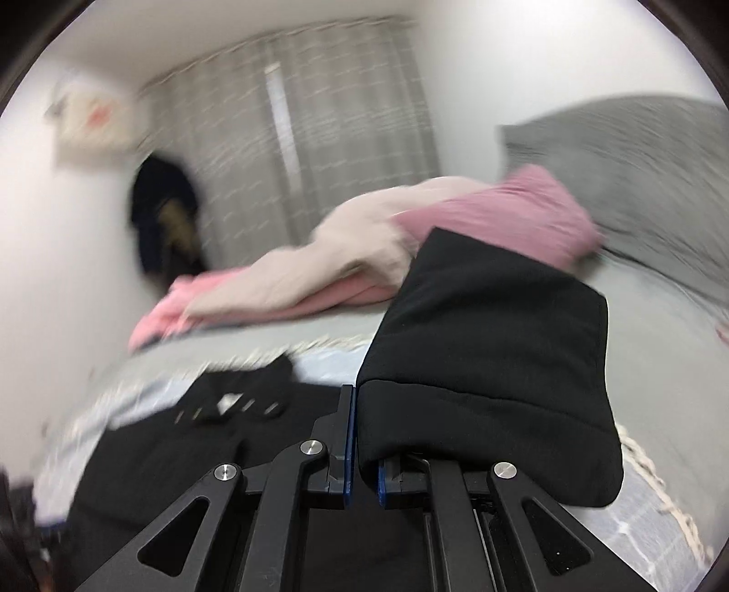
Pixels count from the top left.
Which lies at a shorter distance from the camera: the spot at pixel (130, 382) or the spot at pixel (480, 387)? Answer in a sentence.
Of the spot at pixel (130, 382) and the spot at pixel (480, 387), the lower depth value goes to the spot at pixel (480, 387).
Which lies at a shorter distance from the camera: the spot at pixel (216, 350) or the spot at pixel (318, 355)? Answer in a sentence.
Of the spot at pixel (216, 350) and the spot at pixel (318, 355), the lower depth value goes to the spot at pixel (318, 355).
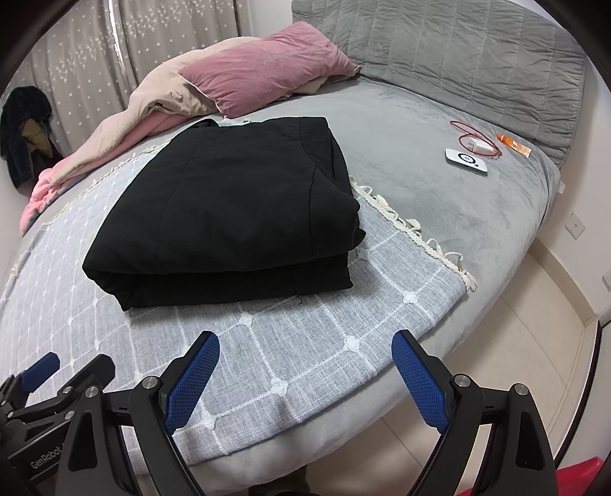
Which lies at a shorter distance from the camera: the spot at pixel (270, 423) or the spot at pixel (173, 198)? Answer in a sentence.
Of the spot at pixel (270, 423) and the spot at pixel (173, 198), the lower depth value goes to the spot at pixel (270, 423).
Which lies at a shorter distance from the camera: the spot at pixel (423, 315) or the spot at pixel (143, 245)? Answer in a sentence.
Of the spot at pixel (423, 315) and the spot at pixel (143, 245), the lower depth value goes to the spot at pixel (143, 245).
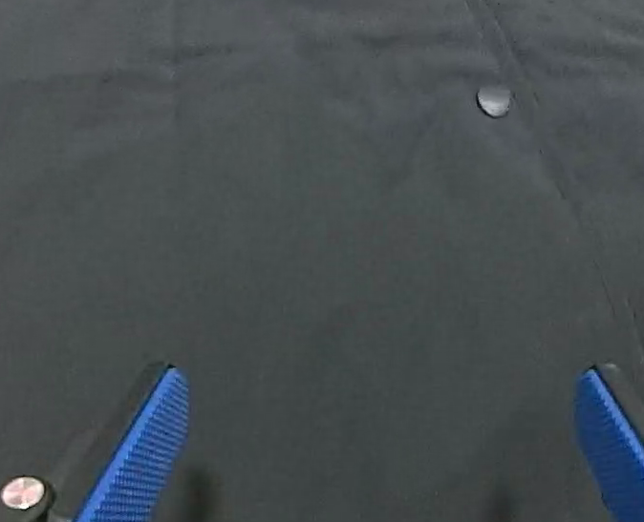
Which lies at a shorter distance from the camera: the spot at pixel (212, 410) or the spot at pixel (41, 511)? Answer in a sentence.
Of the spot at pixel (212, 410) and the spot at pixel (41, 511), the lower depth value goes to the spot at pixel (41, 511).
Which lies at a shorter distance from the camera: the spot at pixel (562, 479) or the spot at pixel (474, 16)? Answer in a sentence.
Of the spot at pixel (562, 479) and the spot at pixel (474, 16), the lower depth value goes to the spot at pixel (562, 479).
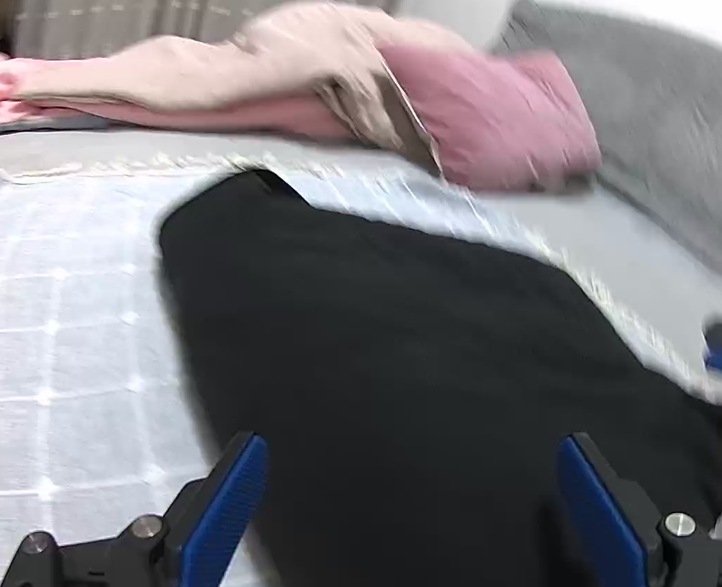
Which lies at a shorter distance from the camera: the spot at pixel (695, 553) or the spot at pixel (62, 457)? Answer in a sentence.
Of the spot at pixel (695, 553) and the spot at pixel (62, 457), the lower depth value goes to the spot at pixel (695, 553).
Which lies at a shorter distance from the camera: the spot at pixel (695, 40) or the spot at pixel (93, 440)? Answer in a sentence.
Of the spot at pixel (695, 40) and the spot at pixel (93, 440), the lower depth value goes to the spot at pixel (93, 440).
